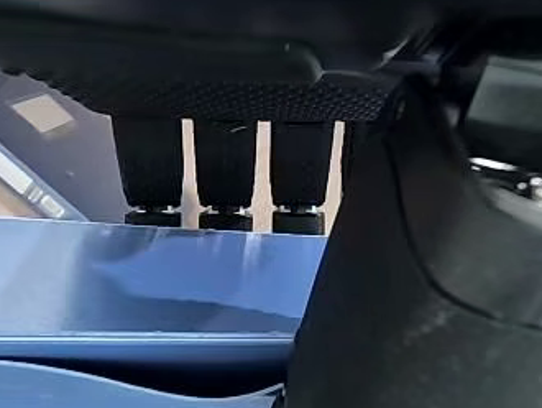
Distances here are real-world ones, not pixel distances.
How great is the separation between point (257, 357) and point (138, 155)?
0.06 meters

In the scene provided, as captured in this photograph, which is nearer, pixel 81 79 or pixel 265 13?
pixel 265 13

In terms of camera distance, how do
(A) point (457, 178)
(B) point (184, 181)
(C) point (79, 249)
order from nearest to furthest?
(A) point (457, 178)
(C) point (79, 249)
(B) point (184, 181)

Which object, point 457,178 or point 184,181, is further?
point 184,181

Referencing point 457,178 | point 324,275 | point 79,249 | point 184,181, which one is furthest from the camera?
point 184,181

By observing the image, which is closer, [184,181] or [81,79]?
[81,79]

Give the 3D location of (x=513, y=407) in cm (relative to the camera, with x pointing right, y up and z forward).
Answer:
(3.0, -2.5, 6.2)

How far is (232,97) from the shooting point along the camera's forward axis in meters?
0.10

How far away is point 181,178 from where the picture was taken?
0.14 m

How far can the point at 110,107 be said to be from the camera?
10.1 cm

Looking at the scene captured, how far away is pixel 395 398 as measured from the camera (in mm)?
65

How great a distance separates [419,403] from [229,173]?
0.08 metres

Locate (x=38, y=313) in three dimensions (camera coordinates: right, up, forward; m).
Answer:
(-0.043, -0.020, 0.092)

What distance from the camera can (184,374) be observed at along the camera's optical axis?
95mm

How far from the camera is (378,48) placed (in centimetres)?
6.1

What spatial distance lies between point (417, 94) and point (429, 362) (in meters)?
0.03

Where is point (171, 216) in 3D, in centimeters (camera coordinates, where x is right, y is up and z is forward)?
(-2.8, -0.3, 14.0)

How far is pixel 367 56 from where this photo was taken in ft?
0.20

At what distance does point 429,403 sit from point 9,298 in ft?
0.25

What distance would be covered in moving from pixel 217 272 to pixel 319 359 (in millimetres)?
37

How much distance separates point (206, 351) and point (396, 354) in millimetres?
40

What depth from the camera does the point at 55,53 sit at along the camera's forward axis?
2.41 inches

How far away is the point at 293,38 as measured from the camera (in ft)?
0.19
